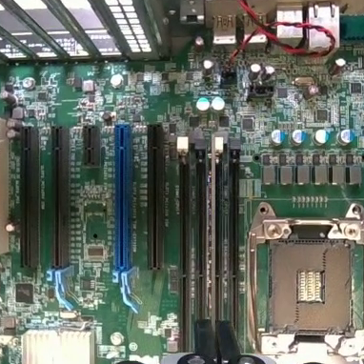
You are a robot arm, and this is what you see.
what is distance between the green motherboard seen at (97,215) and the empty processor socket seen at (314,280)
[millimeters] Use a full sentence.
The real-world distance between the green motherboard seen at (97,215) and the empty processor socket seen at (314,280) is approximately 143 mm.
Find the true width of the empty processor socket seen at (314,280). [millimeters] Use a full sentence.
From the image, the width of the empty processor socket seen at (314,280) is estimated at 48 mm.
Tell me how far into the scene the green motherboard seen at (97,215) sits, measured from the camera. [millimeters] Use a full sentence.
From the lens, the green motherboard seen at (97,215) is about 243 mm away.
